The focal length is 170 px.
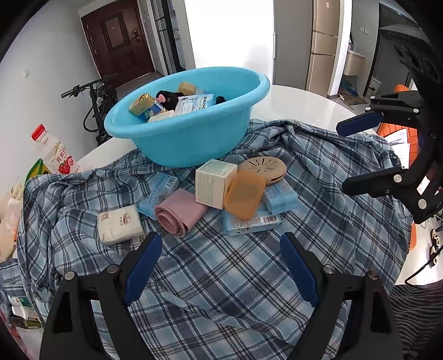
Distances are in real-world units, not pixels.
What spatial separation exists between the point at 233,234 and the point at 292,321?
0.487 ft

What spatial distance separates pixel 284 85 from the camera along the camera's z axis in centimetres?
162.4

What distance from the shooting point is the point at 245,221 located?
22.3 cm

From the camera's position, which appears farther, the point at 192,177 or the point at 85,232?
the point at 192,177

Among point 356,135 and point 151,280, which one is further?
point 356,135

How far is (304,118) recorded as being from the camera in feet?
1.263

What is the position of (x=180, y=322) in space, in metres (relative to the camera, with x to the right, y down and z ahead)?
(-0.054, 0.181, 0.169)

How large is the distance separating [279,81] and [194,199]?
201.6 cm

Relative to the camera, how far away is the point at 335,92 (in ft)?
5.682

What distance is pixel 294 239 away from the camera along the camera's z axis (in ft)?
0.326

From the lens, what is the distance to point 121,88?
2764mm

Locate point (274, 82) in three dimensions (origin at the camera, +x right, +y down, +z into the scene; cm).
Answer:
(65.0, -129.0, 171.3)

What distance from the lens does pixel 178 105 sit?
34.2 centimetres

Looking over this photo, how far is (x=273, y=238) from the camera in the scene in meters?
0.227

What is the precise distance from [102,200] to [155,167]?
12.8 cm

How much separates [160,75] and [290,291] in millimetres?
3874

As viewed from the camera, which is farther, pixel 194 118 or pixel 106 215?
pixel 106 215
